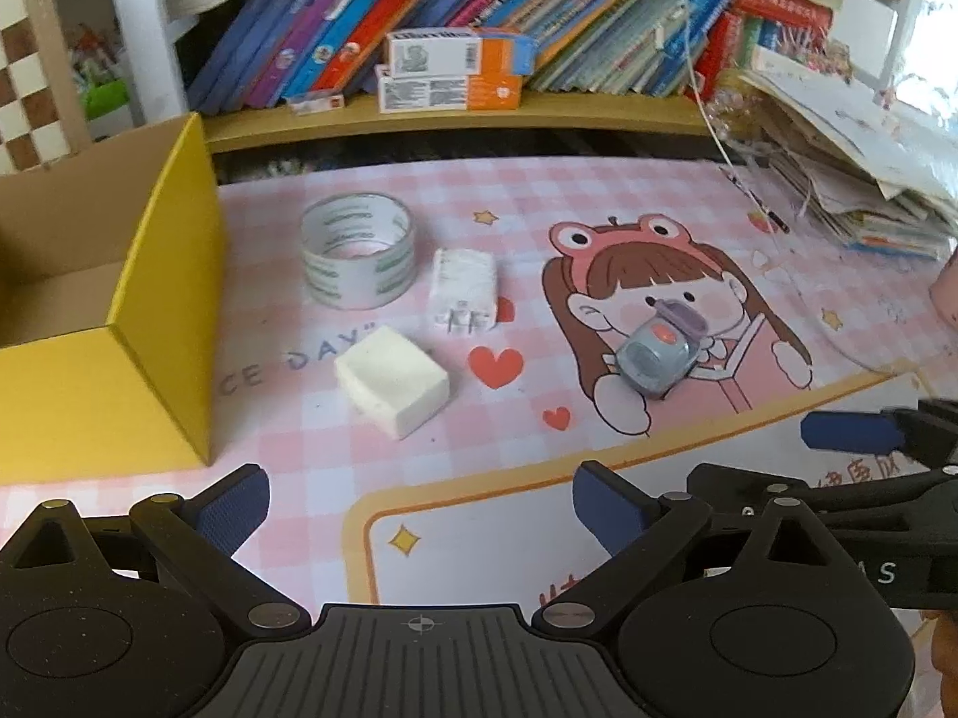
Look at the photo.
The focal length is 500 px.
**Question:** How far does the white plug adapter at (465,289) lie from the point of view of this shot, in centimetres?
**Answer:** The depth is 31.2 cm.

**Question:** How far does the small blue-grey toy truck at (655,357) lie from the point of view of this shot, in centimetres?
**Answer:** The depth is 26.5 cm.

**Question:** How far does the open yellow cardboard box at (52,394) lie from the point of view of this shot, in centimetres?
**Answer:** The depth is 18.5 cm.

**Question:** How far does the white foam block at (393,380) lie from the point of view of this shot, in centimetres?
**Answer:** The depth is 26.3 cm.

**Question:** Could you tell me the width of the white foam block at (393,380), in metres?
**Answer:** Looks like 0.058 m.

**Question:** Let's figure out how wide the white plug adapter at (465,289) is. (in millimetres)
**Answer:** About 43 mm across.

